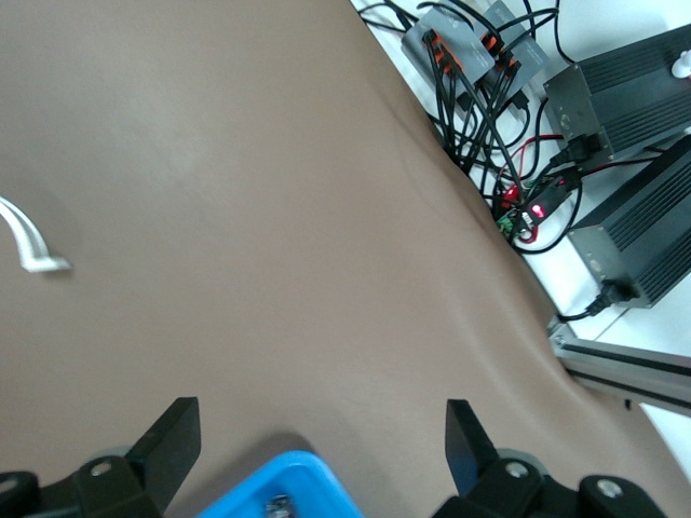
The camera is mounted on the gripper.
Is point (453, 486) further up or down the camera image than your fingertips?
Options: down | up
down
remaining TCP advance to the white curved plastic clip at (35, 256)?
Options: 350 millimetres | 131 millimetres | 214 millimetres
214 millimetres
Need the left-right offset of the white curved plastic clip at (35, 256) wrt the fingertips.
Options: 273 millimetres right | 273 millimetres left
273 millimetres left
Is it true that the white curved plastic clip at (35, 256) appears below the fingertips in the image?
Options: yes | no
no
